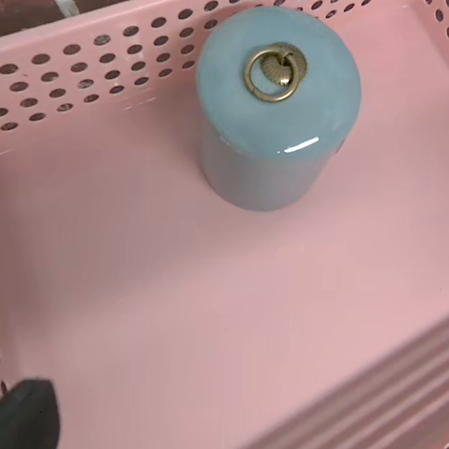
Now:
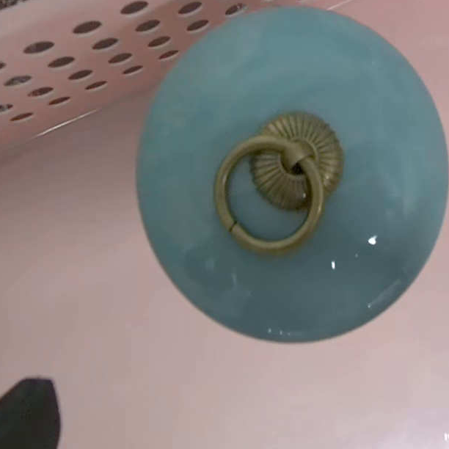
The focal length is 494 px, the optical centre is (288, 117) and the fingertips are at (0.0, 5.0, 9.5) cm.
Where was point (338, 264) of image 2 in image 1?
[307, 113]
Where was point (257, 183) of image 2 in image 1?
[264, 72]
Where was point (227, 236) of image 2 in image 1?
[250, 93]
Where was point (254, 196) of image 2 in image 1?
[263, 78]
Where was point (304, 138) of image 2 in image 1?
[288, 51]
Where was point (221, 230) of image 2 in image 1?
[247, 90]
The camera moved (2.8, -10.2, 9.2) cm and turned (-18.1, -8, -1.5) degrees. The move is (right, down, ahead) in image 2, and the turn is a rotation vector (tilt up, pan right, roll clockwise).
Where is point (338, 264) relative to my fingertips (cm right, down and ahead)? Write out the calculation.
Same point in image 1: (307, 113)
Lens distortion: small
Corrected for the turn = (307, 113) rotated by (18.1, 8, 1.5) degrees = (383, -49)
Disparity in y = -49 - 264 = -313 px
Pixels from centre = -49 - 117 = -166 px
Depth = (focal length * move down - pixels from centre * move ahead) / disparity = (494 * (-10.2) - (-166) * 9.2) / (-313) = (-5038.8 - (-1527.2)) / (-313) = -3511.6 / (-313) = 11.2 cm
Right of the camera ≈ 1.1 cm
Down from the camera ≈ 3.1 cm
Offset = (right, down, depth) - fingertips = (1.1, 3.1, 11.2) - (0.0, 5.0, 9.5) = (1.1, -1.9, 1.7) cm
Between the fingers? no
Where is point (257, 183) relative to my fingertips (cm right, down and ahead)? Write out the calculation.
Same point in image 1: (264, 72)
Lens distortion: small
Corrected for the turn = (264, 72) rotated by (18.1, 8, 1.5) degrees = (338, -96)
Disparity in y = -96 - 183 = -279 px
Pixels from centre = -96 - 117 = -213 px
Depth = (focal length * move down - pixels from centre * move ahead) / disparity = (494 * (-10.2) - (-213) * 9.2) / (-279) = (-5038.8 - (-1959.6)) / (-279) = -3079.2 / (-279) = 11.0 cm
Right of the camera = (x - centre x) * depth / focal length = (257 - 288) * 11.0 / 494 = -0.7 cm
Down from the camera = (y - centre y) * depth / focal length = (183 - 117) * 11.0 / 494 = 1.5 cm
Offset = (right, down, depth) - fingertips = (-0.7, 1.5, 11.0) - (0.0, 5.0, 9.5) = (-0.7, -3.5, 1.5) cm
Between the fingers? no
